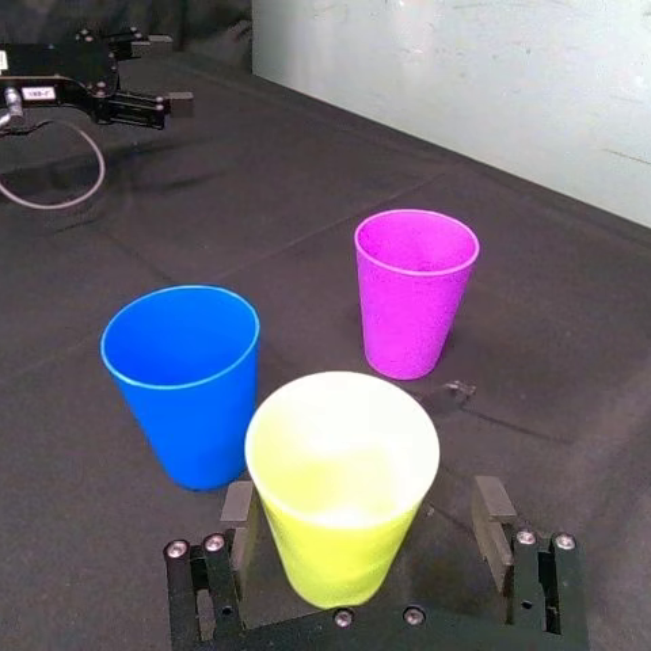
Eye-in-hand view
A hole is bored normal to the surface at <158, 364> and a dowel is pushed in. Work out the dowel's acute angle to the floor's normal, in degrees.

84°

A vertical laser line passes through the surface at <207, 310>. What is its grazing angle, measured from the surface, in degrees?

3°

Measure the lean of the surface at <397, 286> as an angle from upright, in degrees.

8°

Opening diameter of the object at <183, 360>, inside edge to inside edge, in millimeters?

61 mm

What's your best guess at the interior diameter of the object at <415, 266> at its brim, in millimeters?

61 mm

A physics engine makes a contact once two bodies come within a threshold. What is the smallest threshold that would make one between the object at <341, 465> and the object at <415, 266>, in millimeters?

75 mm

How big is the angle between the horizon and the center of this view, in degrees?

40°

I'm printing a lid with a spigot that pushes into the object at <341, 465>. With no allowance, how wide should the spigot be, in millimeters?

58 mm

